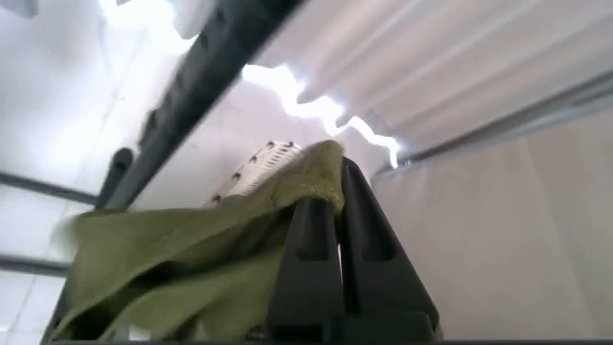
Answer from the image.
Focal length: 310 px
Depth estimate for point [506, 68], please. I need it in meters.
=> roughly 0.942 m
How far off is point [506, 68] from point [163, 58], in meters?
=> roughly 1.004 m
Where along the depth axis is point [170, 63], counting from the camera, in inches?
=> roughly 32.6 in
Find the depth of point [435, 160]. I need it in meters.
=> roughly 1.140 m
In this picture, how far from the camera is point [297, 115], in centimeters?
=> roughly 110.6 cm
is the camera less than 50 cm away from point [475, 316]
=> no
